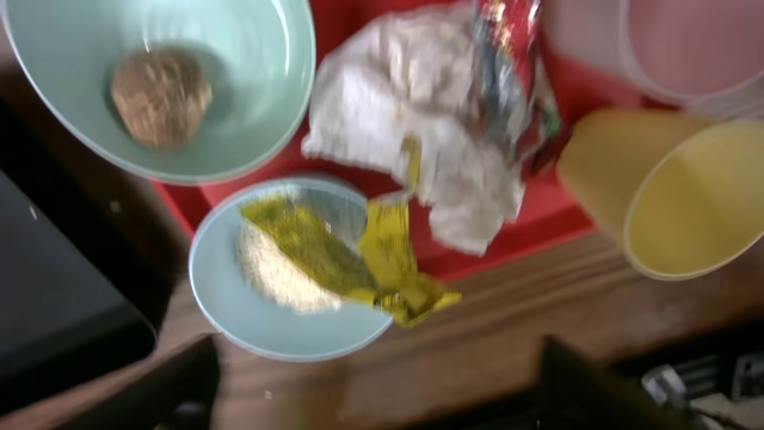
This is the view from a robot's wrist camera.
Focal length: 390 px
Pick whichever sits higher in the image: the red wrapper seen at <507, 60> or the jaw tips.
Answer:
In the image, the red wrapper seen at <507, 60> appears higher than the jaw tips.
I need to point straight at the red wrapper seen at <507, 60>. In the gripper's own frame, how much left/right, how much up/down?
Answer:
Move 5.2 cm right and 6.0 cm up.
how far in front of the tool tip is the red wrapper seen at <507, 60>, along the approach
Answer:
9.8 cm forward.
